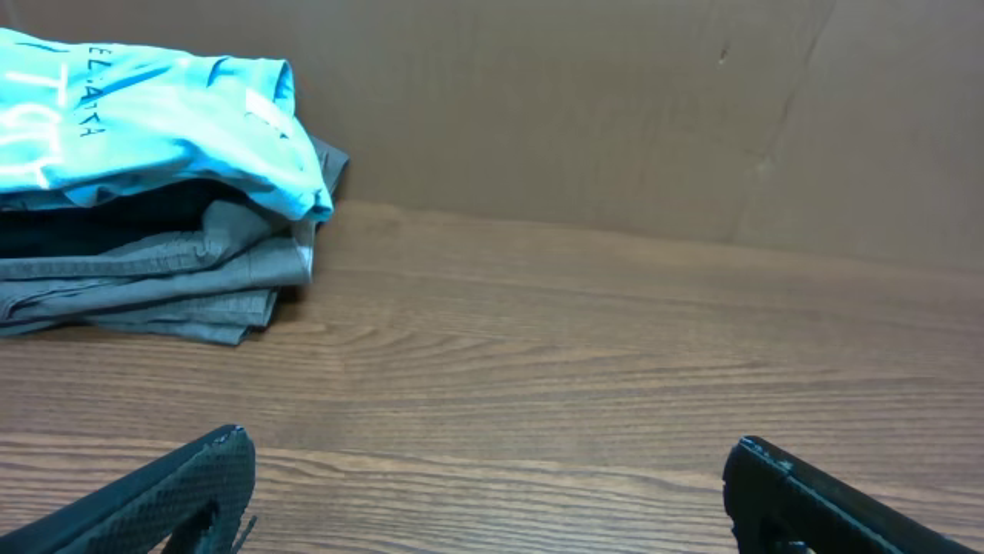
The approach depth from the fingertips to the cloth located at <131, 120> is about 27 centimeters.
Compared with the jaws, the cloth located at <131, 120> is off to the left.
